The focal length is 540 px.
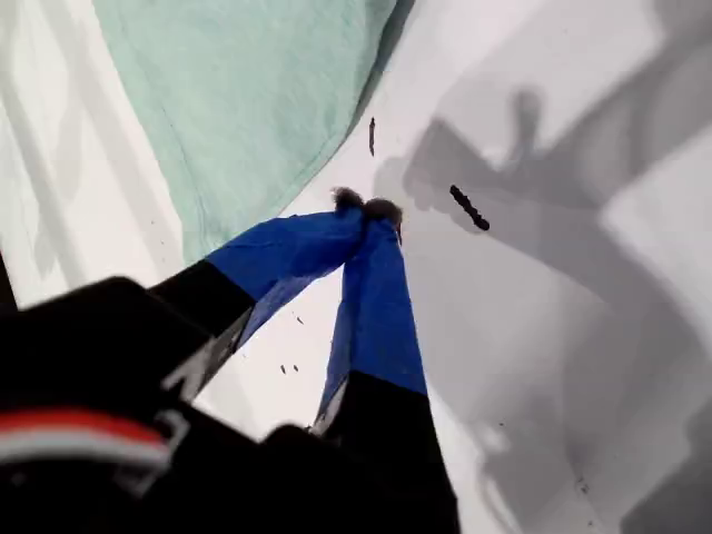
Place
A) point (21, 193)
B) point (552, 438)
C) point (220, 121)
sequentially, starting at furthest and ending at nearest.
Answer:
point (21, 193), point (220, 121), point (552, 438)

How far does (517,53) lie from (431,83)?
0.02 metres

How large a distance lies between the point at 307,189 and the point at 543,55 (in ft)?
0.29

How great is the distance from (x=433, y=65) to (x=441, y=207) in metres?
0.04

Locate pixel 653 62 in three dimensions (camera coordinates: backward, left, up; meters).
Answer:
(-0.105, -0.057, 0.039)

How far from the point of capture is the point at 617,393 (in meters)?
0.12

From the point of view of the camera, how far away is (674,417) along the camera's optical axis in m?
0.12

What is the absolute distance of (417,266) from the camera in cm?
15.8

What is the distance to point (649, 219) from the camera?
4.41 inches

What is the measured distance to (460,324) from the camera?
15.2cm

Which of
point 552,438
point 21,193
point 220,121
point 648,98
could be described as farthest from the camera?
point 21,193

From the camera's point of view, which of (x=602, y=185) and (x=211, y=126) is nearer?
(x=602, y=185)

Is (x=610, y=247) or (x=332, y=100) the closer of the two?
(x=610, y=247)

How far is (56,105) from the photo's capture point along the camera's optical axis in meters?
0.34

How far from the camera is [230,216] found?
225mm

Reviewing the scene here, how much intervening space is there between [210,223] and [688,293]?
18.3 cm

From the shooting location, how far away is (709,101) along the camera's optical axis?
10.0 cm

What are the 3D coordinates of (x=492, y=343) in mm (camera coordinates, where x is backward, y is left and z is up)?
(-146, -37, -20)

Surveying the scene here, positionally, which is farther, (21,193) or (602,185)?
(21,193)

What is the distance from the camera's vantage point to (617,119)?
0.367ft

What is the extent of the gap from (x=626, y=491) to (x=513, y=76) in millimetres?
100

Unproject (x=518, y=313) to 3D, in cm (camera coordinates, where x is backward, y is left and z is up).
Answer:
(-13.8, -4.2, -1.2)

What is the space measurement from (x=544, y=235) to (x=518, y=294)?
17 millimetres
